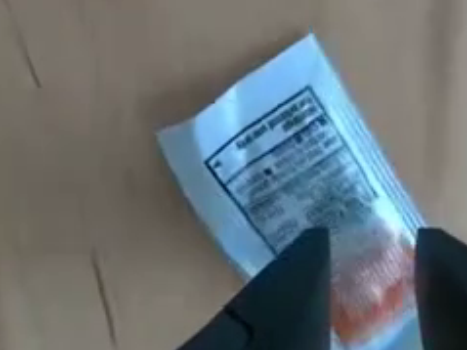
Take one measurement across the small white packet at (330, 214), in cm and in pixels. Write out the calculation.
True size ~ 3.3 cm
Endpoints: (242, 272), (394, 173)
Apparent size = sqrt((394 - 242)**2 + (272 - 173)**2) = 181 px
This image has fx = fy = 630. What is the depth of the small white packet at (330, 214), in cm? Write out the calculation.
Depth = focal length * true size / apparent size = 630 * 3.3 / 181 = 11.5 cm
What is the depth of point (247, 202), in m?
0.111
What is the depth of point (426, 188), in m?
0.118
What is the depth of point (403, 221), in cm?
11.8
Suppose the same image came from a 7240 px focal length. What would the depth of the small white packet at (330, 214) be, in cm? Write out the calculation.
Depth = focal length * true size / apparent size = 7240 * 3.3 / 181 = 132.0 cm
